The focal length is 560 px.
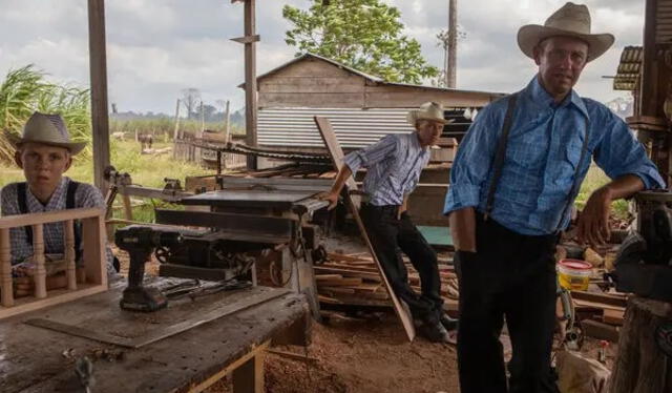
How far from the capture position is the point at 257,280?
4691mm

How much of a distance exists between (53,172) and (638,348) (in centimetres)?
296

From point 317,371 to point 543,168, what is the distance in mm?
2529

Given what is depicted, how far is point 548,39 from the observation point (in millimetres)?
2631

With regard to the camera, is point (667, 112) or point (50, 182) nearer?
point (50, 182)

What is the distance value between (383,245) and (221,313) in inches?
121

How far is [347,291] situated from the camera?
5875 mm

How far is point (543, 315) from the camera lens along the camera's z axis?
8.96ft

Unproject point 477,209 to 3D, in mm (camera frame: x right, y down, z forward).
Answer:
(686, 64, 2717)

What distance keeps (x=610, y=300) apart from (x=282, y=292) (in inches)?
166

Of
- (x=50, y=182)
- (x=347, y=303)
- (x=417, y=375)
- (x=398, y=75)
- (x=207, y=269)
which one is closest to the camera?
(x=50, y=182)

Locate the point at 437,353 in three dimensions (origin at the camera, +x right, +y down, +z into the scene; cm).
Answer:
(90, 139, 496)

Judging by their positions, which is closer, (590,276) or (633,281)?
(633,281)

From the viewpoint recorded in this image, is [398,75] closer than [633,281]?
No

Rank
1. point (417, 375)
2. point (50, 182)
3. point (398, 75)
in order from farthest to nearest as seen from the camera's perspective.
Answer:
point (398, 75), point (417, 375), point (50, 182)

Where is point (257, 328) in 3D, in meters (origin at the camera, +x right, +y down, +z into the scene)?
(-0.30, 0.51, 2.16)

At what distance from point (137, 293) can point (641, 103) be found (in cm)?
641

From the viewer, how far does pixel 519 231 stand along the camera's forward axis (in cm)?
264

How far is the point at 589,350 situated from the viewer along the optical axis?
16.3 feet

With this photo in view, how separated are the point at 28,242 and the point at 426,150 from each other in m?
3.62

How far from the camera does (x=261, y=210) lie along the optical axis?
4355 mm

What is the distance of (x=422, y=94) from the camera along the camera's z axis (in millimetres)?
10594

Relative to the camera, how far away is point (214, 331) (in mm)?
2094
